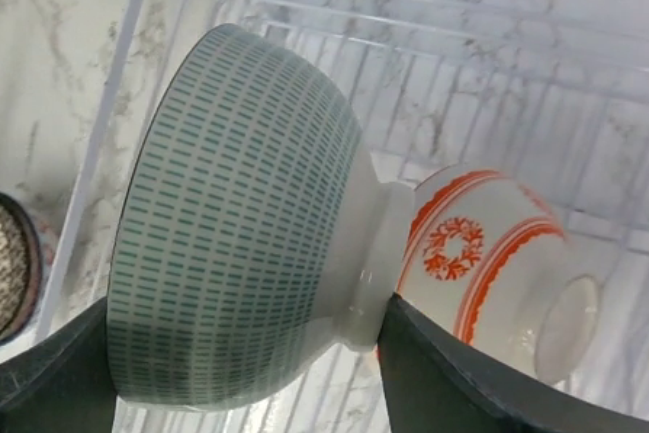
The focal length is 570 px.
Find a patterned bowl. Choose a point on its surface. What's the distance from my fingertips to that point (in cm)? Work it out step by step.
Where the fingertips would meet: at (251, 310), depth ≈ 14.9 cm
Patterned bowl: at (263, 233), depth ≈ 11.9 cm
Ahead = object depth - fingertip depth = 11.9 - 14.9 = -3.0 cm
Right of the fingertips ≈ 0.3 cm
Down from the fingertips ≈ -2.0 cm
Total distance = √(ahead² + right² + down²) = √((-3.0)² + 0.3² + (-2.0)²) = 3.6 cm
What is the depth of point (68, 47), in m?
0.469
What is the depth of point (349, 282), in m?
0.134
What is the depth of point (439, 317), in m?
0.220
